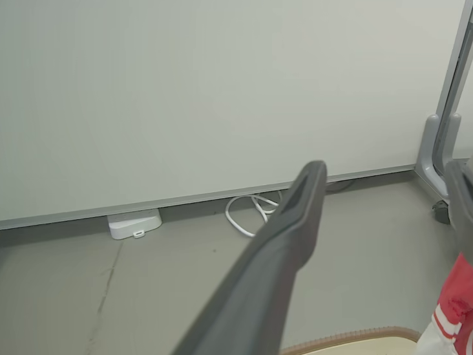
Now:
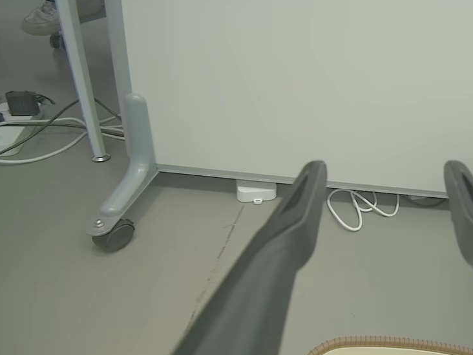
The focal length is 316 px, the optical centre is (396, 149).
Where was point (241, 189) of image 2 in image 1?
[114, 225]
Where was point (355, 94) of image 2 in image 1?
[221, 91]
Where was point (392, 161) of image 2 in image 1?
[286, 155]
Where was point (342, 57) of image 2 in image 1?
[193, 51]
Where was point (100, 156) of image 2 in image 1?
out of view
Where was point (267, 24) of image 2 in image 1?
[83, 27]
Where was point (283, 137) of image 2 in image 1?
[147, 155]
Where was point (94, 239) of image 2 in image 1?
out of view
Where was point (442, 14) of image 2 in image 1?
out of view
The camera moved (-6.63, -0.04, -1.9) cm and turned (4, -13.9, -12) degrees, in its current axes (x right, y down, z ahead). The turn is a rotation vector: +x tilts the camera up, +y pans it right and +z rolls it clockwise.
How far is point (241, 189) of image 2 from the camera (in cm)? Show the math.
In image 1: (114, 225)
Lens distortion: too large to triangulate
Depth ≈ 76.9 cm
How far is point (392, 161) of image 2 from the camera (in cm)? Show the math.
In image 1: (286, 155)
Lens distortion: small
Without the rotation = (286, 155) rotated by (-4, 13.9, 12) degrees = (365, 162)
Parallax in x = 365 - 392 = -27 px
Pixels from centre = 365 - 396 = -31 px
Depth = (focal length × move right - pixels from centre × move ahead) / parallax = (316 × (-6.63) - (-31) × (-1.9)) / (-27) = (-2095.08 - 58.9) / (-27) = -2153.98 / (-27) = 79.8 cm
